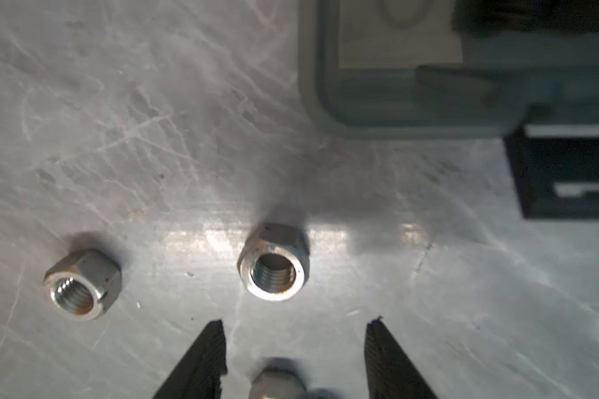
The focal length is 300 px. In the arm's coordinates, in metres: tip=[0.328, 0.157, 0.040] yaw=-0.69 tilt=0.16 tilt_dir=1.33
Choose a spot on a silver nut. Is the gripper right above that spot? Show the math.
Silver nut: pixel (276, 396)
Spot straight below the gripper: (301, 299)
Offset right in the image: about -0.010 m
Offset up in the image: about -0.050 m
Image right, in the arm's axes = (cos(yaw), sin(yaw)) = (cos(-0.69), sin(-0.69)) = (0.771, -0.637)
Image up, in the arm's axes = (-sin(yaw), cos(yaw)) = (0.637, 0.771)
Move = offset right * image right + offset up * image up = -0.010 * (0.771, -0.637) + (-0.050) * (0.637, 0.771) = (-0.040, -0.032) m
Target = tip + move = (0.328, 0.157) + (-0.040, -0.032) = (0.288, 0.125) m
Distance to move = sqrt((-0.040)^2 + (-0.032)^2) = 0.051 m
Lined up (within 0.02 m)? 0.051 >= 0.02, so no
